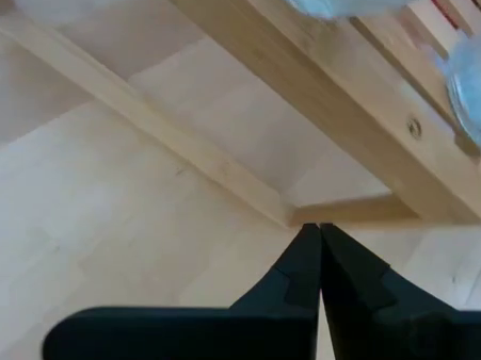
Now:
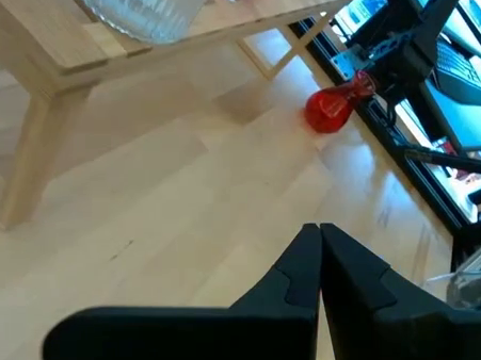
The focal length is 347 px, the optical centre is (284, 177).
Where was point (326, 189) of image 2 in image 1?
hidden
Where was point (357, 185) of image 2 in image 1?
hidden
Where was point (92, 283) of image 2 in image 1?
[157, 194]
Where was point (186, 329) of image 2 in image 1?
on the gripper
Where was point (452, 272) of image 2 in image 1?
out of view
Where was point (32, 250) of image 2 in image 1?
[100, 156]
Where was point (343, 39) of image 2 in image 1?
out of view
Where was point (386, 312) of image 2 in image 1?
on the gripper
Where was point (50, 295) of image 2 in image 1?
[118, 202]
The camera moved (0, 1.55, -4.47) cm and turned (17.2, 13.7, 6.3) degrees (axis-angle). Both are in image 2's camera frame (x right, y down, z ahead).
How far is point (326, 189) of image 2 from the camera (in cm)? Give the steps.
In image 1: hidden, so can't triangulate
Depth ~ 48.7 cm
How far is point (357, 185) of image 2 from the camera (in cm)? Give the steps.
In image 1: hidden, so can't triangulate
Depth ~ 54.5 cm
